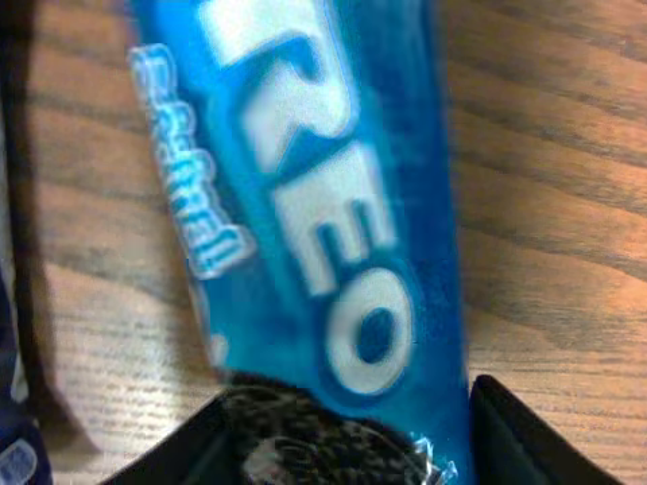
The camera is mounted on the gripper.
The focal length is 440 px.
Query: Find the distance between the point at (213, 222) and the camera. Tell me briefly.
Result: Around 6.4cm.
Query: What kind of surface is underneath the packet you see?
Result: A brown wood-grain surface
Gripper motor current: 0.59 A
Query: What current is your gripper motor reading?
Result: 0.59 A
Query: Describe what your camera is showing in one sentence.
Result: A blue packet with large white lettering is seen close up above a brown wood-grain surface, with dark gripper fingers at the bottom and part of another dark object at the left edge.
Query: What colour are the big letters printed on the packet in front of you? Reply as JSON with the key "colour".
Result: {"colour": "white"}
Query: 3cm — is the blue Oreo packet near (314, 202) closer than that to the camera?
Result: nope
